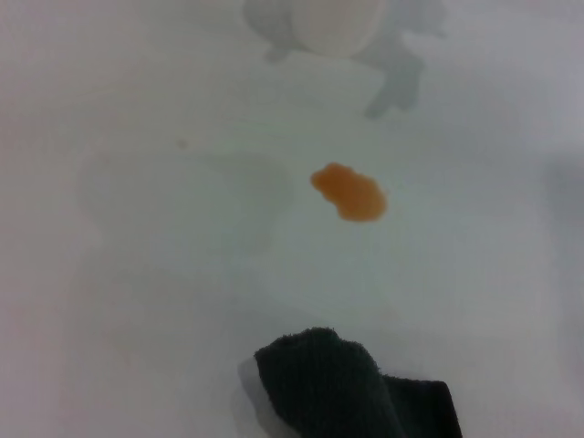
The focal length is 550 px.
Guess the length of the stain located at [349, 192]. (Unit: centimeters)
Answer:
It's 4.1 centimeters long.
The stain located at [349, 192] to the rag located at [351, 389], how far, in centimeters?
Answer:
Around 12.1 centimeters, point to point.
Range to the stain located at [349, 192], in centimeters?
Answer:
I'd estimate 29.5 centimeters.
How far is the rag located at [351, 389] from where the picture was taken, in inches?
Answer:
7.9 inches or so.
